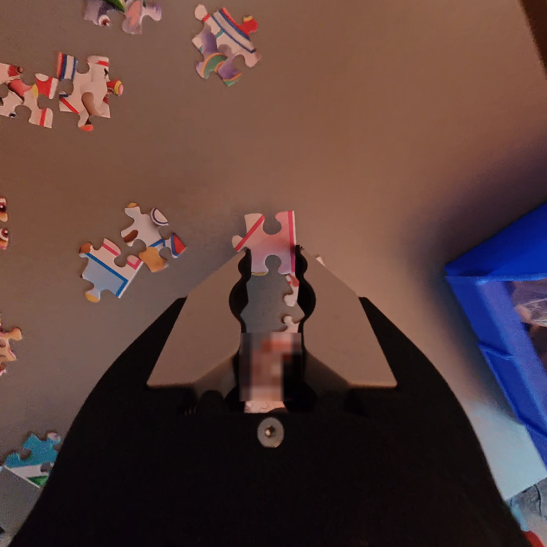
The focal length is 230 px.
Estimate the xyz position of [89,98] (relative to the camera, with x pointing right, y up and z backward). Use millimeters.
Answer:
(-131, 125, -163)

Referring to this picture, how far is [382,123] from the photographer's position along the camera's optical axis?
0.582 feet

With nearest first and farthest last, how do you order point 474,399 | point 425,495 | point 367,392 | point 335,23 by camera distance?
point 425,495, point 367,392, point 335,23, point 474,399

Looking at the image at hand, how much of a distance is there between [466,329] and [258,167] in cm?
22.6

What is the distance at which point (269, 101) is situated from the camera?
171 mm

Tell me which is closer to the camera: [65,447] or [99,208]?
[65,447]

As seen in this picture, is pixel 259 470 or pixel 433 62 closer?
pixel 259 470

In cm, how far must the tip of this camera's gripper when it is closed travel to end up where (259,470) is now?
12.1

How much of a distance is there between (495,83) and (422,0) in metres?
0.083

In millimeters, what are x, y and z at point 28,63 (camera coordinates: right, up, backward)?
(-169, 145, -158)

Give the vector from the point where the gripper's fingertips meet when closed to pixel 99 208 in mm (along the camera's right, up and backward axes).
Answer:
(-132, 34, -21)

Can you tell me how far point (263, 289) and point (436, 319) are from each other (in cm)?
15.3

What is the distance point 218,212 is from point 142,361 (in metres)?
0.133

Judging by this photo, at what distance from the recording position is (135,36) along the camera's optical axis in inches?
6.31

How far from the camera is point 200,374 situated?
0.212 ft

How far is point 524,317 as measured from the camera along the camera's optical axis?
167 millimetres

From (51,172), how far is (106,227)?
5.3cm

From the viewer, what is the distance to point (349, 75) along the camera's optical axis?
171 mm

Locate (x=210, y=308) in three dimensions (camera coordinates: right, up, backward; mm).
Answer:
(-24, -13, -88)

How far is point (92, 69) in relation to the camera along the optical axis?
0.529ft

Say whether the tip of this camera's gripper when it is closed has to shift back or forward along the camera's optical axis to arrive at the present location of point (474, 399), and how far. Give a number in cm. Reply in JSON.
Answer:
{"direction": "forward", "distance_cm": 5.9}

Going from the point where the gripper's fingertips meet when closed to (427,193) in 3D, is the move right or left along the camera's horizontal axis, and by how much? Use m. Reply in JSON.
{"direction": "right", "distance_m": 0.124}

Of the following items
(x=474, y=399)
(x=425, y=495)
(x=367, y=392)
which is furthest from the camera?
(x=474, y=399)

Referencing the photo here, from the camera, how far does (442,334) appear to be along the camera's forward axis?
0.664 feet

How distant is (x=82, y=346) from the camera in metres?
0.185

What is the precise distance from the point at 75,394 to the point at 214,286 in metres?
0.190

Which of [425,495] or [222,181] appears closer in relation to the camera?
[425,495]
